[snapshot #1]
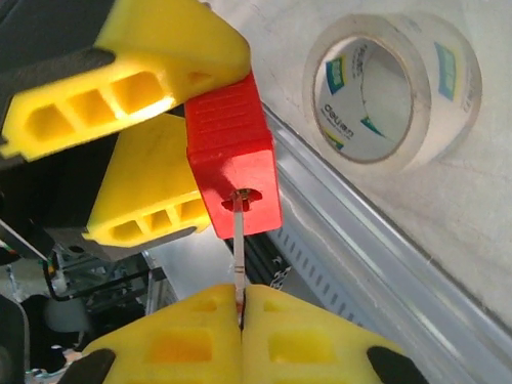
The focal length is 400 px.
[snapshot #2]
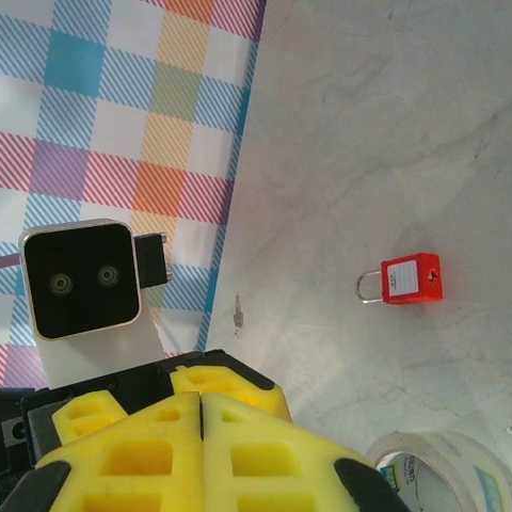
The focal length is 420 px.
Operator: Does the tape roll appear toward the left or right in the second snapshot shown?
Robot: right
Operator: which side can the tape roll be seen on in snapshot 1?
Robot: right
